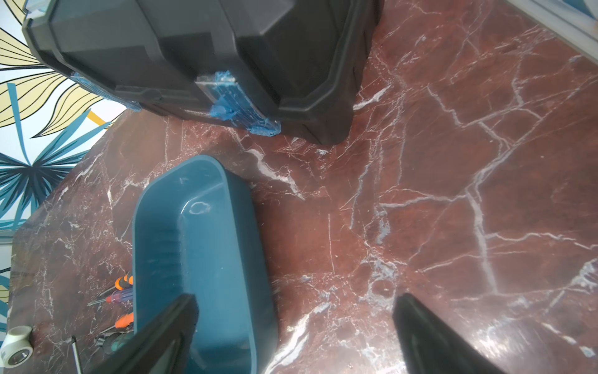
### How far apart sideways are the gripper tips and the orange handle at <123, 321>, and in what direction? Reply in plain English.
The sideways correction needed to align the end effector with the orange handle at <123, 321> is 26.9 cm left.

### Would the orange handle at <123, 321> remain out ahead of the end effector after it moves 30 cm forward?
no

